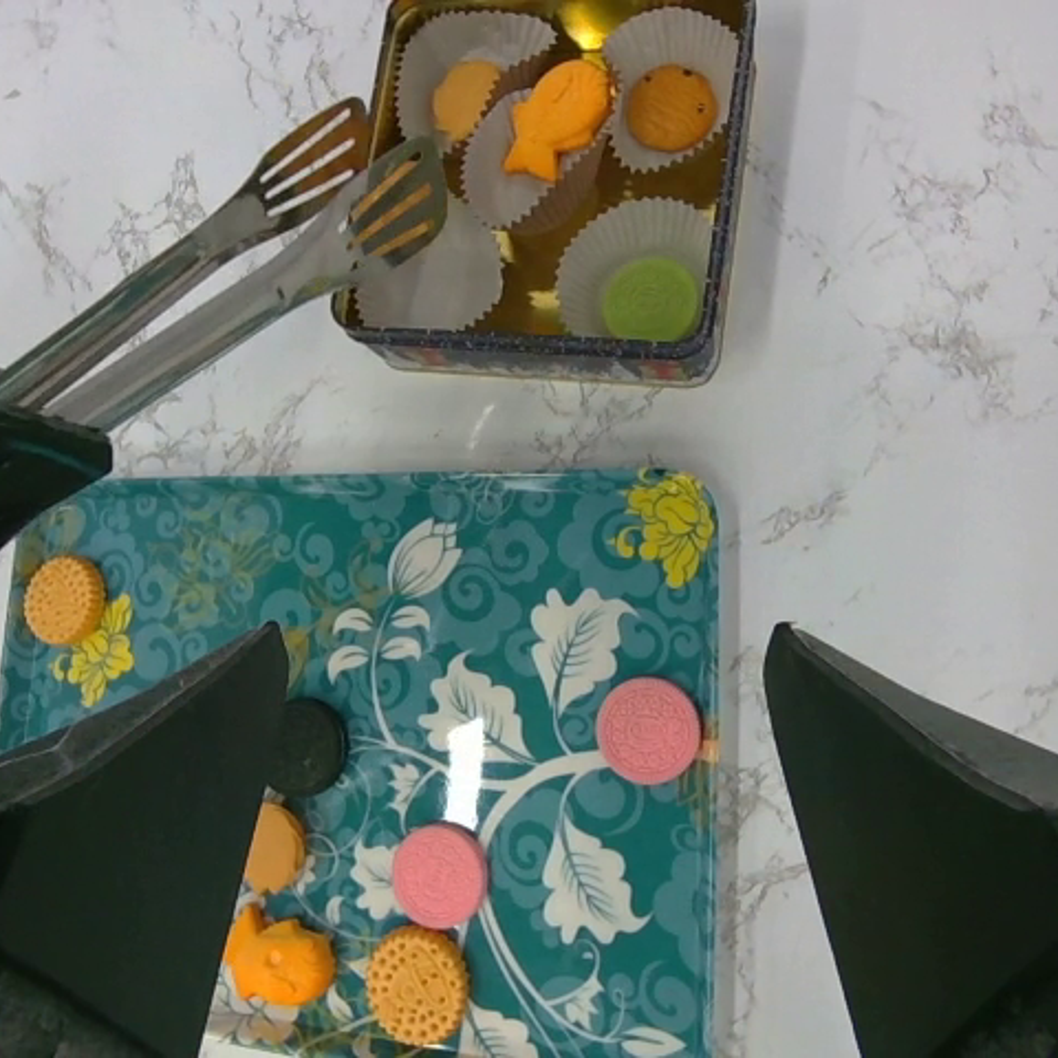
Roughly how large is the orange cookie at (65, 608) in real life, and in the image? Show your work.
Actual size ~ 4.7 cm
Edge pixels: (65, 556), (65, 644)
Apparent size = 644 - 556 = 88 px
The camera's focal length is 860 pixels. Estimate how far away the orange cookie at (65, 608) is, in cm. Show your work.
Depth = focal length * actual size / apparent size = 860 * 4.7 / 88 = 45.9 cm
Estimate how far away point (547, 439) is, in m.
0.41
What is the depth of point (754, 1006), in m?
0.35
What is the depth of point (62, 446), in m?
0.25
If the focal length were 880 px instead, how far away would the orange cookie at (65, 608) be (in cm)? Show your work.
Depth = focal length * actual size / apparent size = 880 * 4.7 / 88 = 47.0 cm
